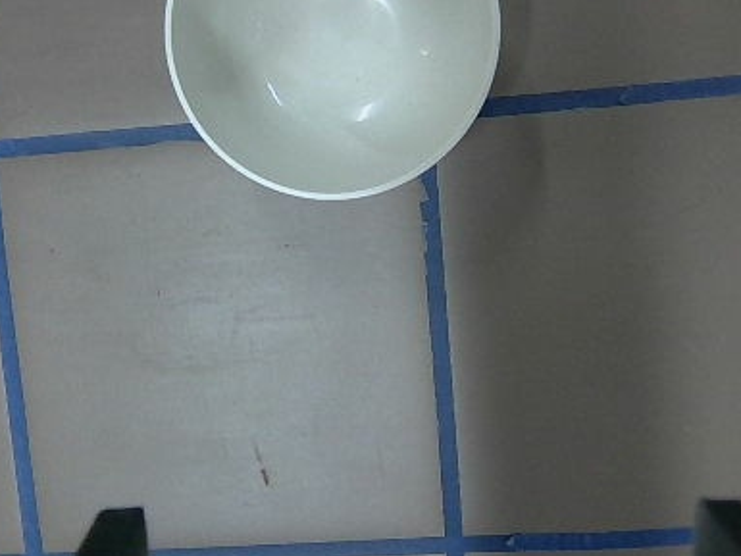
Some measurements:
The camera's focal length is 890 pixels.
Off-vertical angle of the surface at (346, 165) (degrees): 19 degrees
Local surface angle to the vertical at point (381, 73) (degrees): 78 degrees
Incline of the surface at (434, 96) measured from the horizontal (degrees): 65 degrees
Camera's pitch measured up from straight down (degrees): 12 degrees
